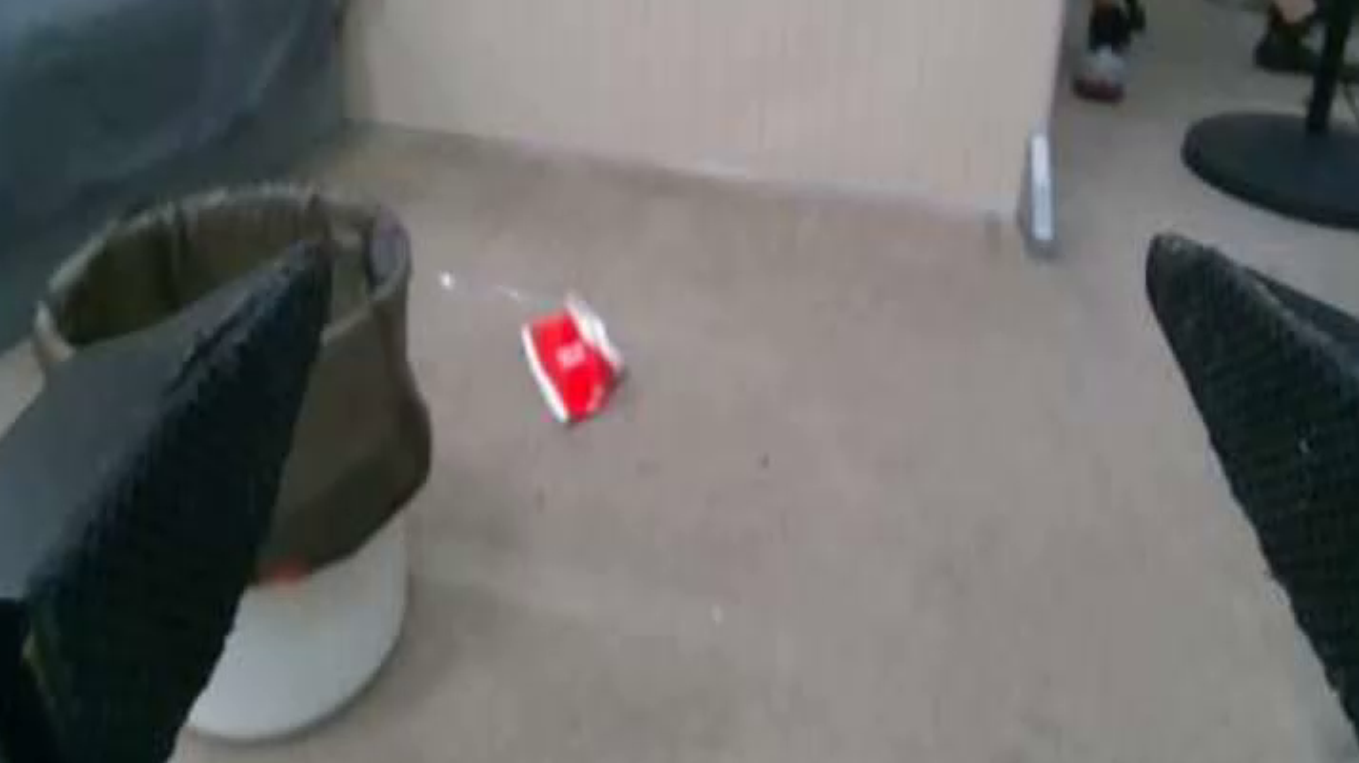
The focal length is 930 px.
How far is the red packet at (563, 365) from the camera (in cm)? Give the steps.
Physical size ≈ 9.3 cm
Edge pixels: (535, 381), (611, 341)
Size in the image = √((611 − 535)² + (381 − 341)²) = 86 px
Depth = focal length × physical size / size in the image = 930 × 9.3 / 86 = 100.6 cm
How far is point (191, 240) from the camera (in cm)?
75.3
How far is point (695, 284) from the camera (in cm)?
129.0
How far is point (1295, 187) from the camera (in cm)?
152.3
